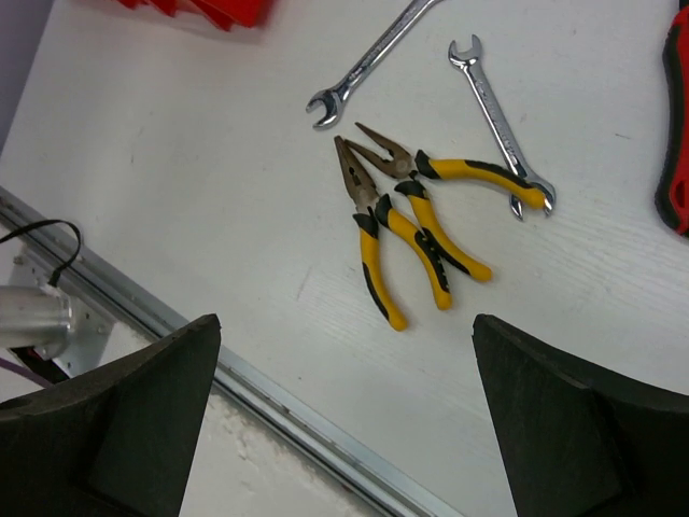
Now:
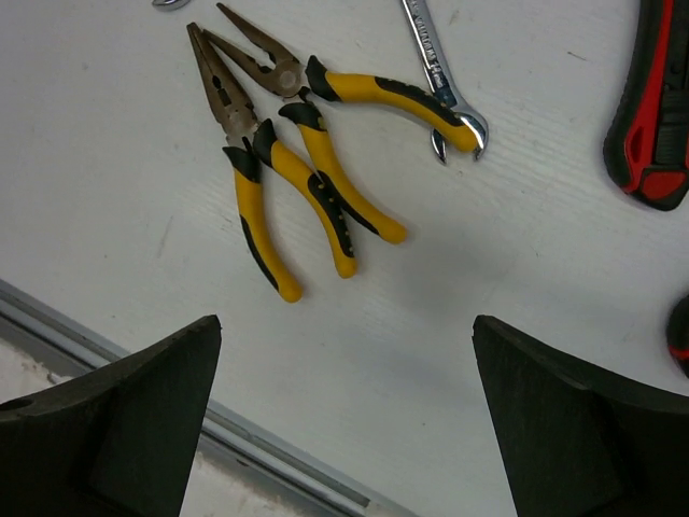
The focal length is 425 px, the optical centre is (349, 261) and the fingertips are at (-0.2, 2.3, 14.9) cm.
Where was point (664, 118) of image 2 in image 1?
out of view
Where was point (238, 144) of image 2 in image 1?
[364, 212]
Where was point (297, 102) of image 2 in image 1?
[408, 180]
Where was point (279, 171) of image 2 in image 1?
[393, 230]
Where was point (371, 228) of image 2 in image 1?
[464, 270]
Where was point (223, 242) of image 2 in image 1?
[347, 286]
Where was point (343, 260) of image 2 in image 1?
[441, 293]
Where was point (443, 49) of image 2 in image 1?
[516, 139]
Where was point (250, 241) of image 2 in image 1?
[368, 282]
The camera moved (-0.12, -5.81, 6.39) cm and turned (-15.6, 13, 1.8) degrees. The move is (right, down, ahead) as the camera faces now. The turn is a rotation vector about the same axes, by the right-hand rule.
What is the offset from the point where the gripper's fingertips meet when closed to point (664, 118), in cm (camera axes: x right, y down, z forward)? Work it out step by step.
Same point in image 1: out of view, so can't triangulate
Depth by eye ≈ 18.5 cm
Right of the camera ≈ 13.9 cm
Down from the camera ≈ -6.3 cm
From the fingertips = (right, down, depth) - fingertips = (13.9, -6.3, 18.5) - (-0.2, 2.3, 14.9) = (14.1, -8.6, 3.6) cm
Is that point where the fingertips would close? no
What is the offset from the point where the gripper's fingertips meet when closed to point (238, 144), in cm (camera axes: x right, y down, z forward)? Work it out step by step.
Same point in image 1: (364, 212)
Lens distortion: small
Without the rotation = (364, 212) rotated by (15.6, -13, -1.8) degrees = (260, 86)
Shift in y = 86 - 144 = -58 px
Pixels from centre = 86 - 261 = -175 px
Depth = (focal length × move down - pixels from centre × move ahead) / shift = (425 × (-5.81) - (-175) × 6.39) / (-58) = (-2469.25 - (-1118.25)) / (-58) = -1351 / (-58) = 23.3 cm
Right of the camera = (x - centre x) × depth / focal length = (238 - 349) × 23.3 / 425 = -6.1 cm
Down from the camera = (y - centre y) × depth / focal length = (144 - 261) × 23.3 / 425 = -6.4 cm
From the fingertips = (right, down, depth) - fingertips = (-6.1, -6.4, 23.3) - (-0.2, 2.3, 14.9) = (-5.9, -8.7, 8.4) cm
Is that point where the fingertips would close? no
